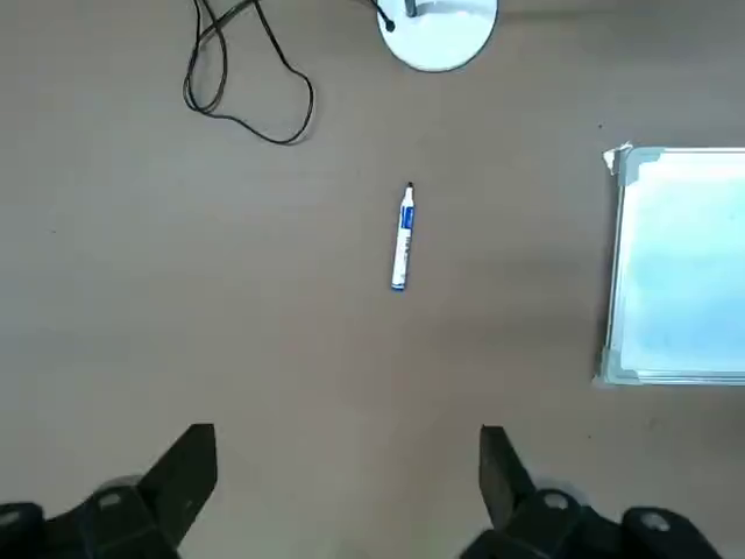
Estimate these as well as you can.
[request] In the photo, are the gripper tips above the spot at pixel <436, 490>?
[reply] Yes.
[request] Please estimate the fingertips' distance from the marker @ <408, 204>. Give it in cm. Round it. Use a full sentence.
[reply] The gap between the jaw tips and the marker @ <408, 204> is about 44 cm.
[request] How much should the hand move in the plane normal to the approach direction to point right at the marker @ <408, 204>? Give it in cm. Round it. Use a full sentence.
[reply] The sideways and vertical offset from the gripper's axis to the marker @ <408, 204> is 4 cm right and 10 cm up.
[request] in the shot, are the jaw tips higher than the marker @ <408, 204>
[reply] No.
